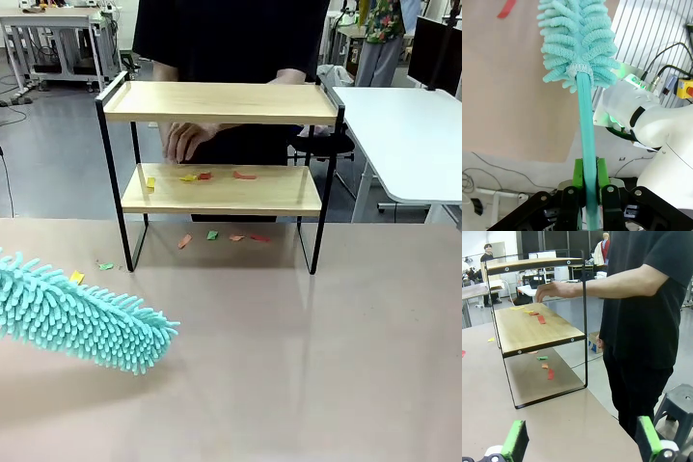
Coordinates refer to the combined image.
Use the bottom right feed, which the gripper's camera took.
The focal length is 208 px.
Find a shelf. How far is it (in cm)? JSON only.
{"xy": [537, 332], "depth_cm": 53.6}
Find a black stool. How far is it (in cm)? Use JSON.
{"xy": [686, 401], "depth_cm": 106.9}
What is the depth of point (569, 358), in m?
2.390
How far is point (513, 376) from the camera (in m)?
0.655
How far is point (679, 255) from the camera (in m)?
0.413
